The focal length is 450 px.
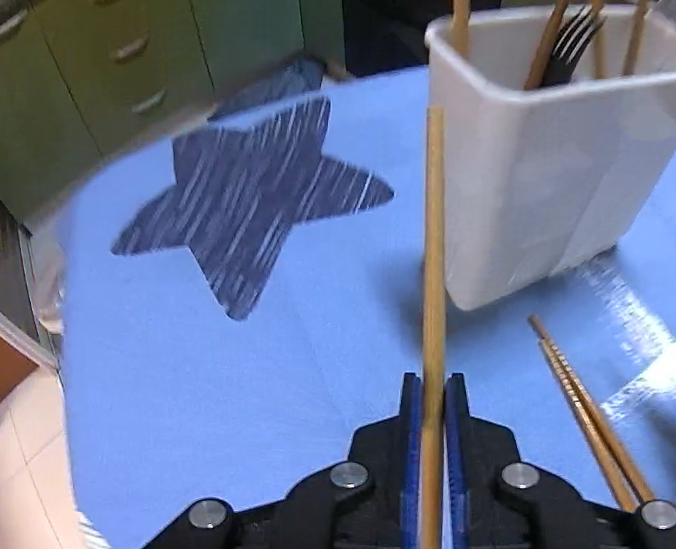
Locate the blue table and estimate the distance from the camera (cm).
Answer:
[216,384], 26.0 cm

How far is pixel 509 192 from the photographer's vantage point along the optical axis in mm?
172

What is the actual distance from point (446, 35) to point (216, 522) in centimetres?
18.1

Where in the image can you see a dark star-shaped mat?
[246, 201]

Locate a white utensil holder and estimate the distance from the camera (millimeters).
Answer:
(553,165), 164 millimeters

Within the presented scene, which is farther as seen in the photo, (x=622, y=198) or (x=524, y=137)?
(x=622, y=198)

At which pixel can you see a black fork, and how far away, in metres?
(571, 47), 0.172 metres

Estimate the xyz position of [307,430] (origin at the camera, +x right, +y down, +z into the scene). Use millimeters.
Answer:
(-19, 85, 239)

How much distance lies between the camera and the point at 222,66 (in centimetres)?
150.8

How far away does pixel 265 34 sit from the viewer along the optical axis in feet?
4.955

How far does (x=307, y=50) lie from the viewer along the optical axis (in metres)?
1.663

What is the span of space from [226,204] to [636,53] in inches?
11.74

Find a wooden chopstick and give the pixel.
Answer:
[434, 267]

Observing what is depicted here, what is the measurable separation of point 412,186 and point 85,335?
0.880 feet

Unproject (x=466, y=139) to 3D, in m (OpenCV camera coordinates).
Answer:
(0.048, -0.052, 0.162)

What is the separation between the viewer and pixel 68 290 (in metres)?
0.319

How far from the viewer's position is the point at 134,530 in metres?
0.216

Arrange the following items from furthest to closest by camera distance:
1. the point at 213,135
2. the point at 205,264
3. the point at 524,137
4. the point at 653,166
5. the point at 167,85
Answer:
the point at 167,85, the point at 213,135, the point at 205,264, the point at 653,166, the point at 524,137

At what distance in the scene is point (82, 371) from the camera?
27.7cm

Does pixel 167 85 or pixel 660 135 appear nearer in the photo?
pixel 660 135

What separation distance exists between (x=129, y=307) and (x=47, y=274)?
1.036m

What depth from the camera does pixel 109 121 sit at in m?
1.357
